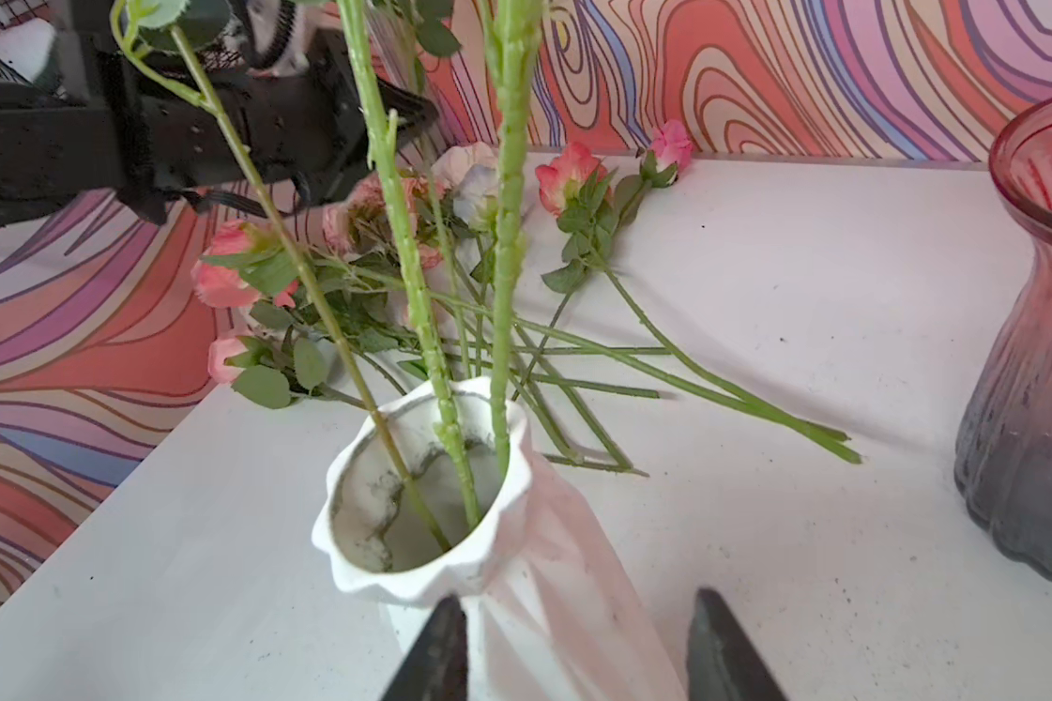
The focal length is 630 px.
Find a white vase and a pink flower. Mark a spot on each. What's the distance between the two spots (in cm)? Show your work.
White vase: at (575, 700), depth ≈ 21.1 cm
Pink flower: at (562, 176), depth ≈ 66.3 cm
Gap across the image ≈ 22.5 cm
Depth gap = 66.3 - 21.1 = 45.2 cm
Distance = √(gap across the image² + depth gap²) = √(22.5² + 45.2²) = 50.5 cm
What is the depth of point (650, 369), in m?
0.500
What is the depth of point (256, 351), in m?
0.644
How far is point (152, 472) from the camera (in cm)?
61.6
